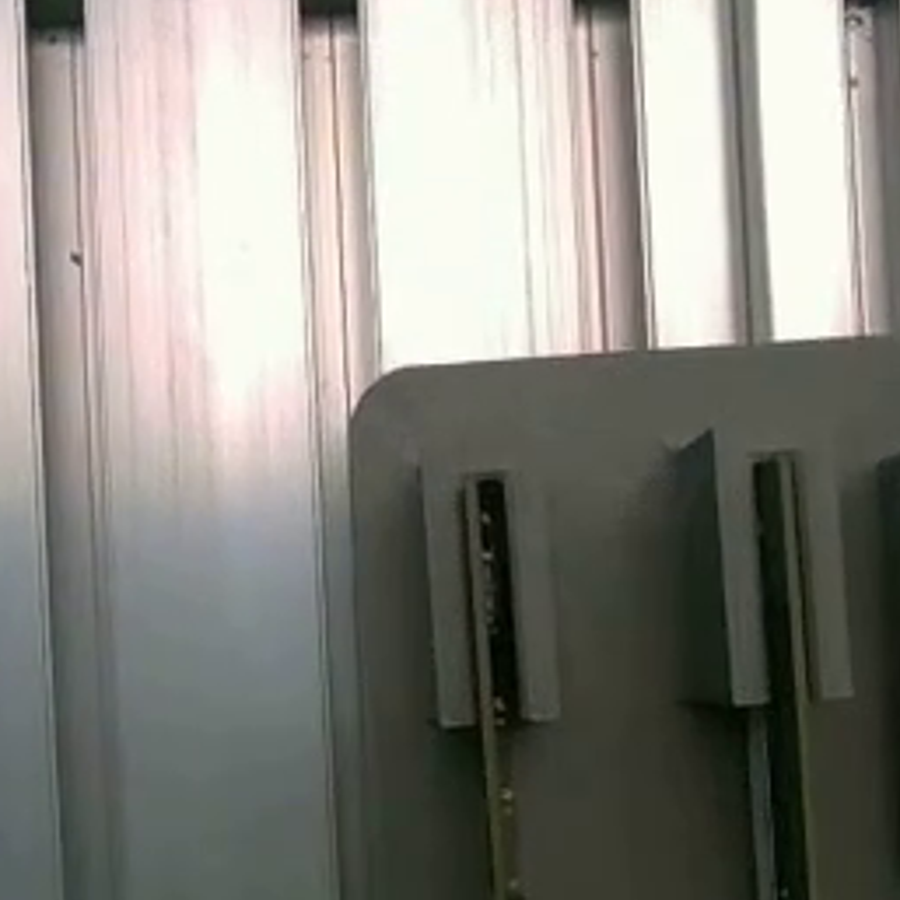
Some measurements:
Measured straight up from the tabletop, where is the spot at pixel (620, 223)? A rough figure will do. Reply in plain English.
It's 0 mm up.
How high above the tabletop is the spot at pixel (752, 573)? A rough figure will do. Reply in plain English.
It's 29 mm up.
